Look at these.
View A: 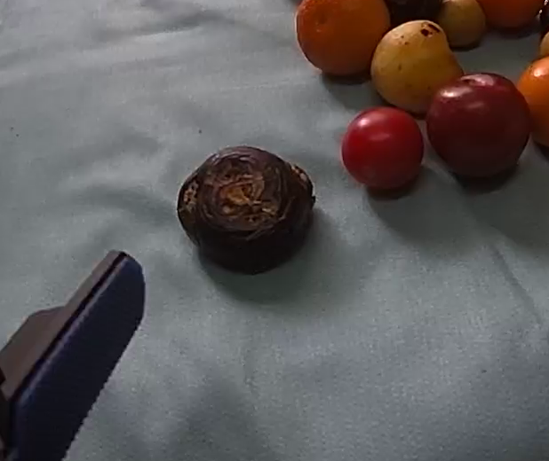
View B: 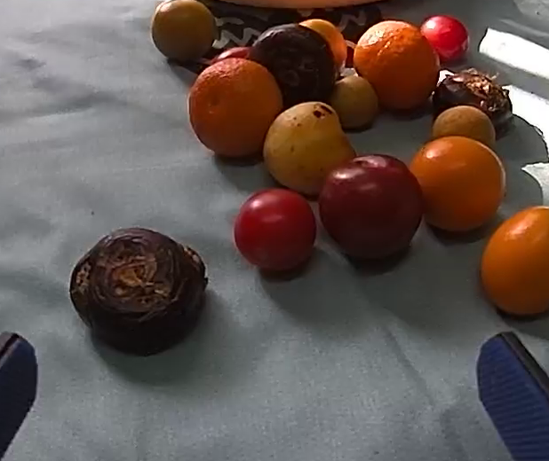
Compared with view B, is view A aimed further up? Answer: no
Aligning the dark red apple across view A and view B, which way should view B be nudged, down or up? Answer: up
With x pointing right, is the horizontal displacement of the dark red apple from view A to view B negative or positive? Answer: negative
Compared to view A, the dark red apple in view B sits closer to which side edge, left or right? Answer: left
